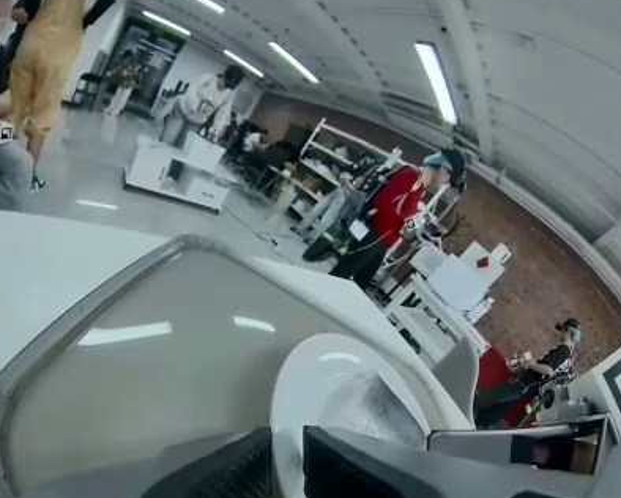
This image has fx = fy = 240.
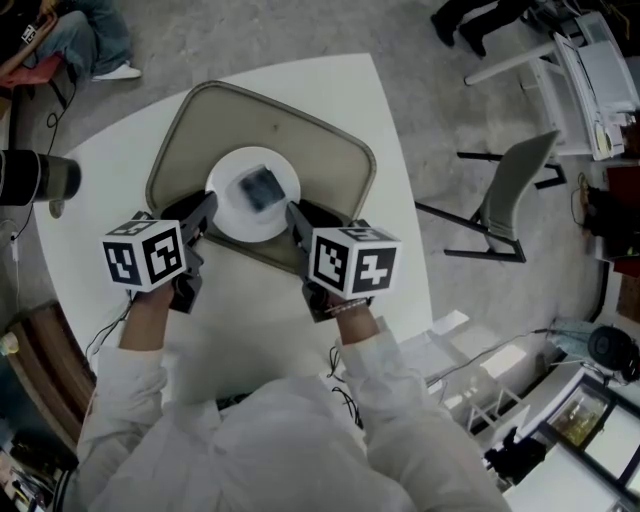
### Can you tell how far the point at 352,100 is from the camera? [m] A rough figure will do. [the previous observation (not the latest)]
4.91 m

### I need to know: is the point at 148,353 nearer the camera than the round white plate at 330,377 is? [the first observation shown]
Yes

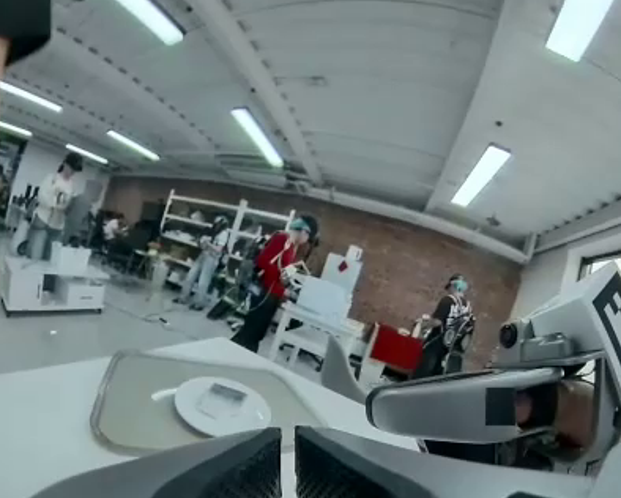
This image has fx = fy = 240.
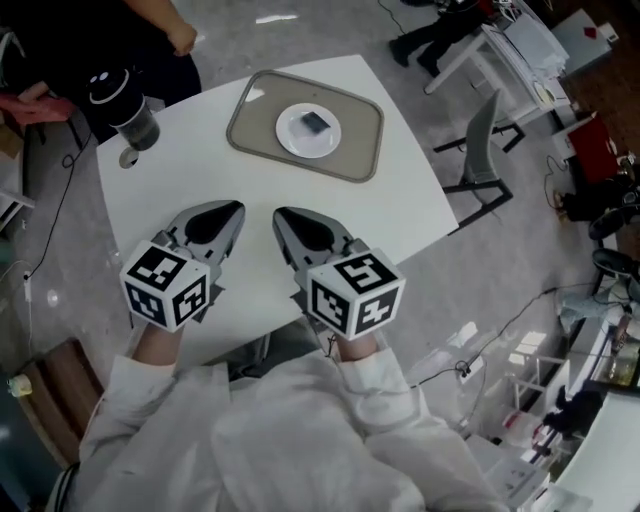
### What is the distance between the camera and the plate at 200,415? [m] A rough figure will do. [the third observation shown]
0.26 m

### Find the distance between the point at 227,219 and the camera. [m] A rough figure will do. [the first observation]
2.51 m

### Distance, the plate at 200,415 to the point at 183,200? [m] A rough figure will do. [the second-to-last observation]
5.32 m

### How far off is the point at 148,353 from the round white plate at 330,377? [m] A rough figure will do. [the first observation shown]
0.11 m

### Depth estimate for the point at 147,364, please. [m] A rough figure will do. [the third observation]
0.33 m

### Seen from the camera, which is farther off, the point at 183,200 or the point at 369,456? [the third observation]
The point at 183,200

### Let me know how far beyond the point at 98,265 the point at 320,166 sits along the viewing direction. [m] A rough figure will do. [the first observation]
4.50 m

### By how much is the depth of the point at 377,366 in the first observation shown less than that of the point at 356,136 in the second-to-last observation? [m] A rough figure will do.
2.85 m

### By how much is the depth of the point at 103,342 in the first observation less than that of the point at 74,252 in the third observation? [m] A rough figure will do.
1.60 m

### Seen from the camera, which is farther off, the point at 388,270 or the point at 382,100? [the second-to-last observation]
The point at 388,270

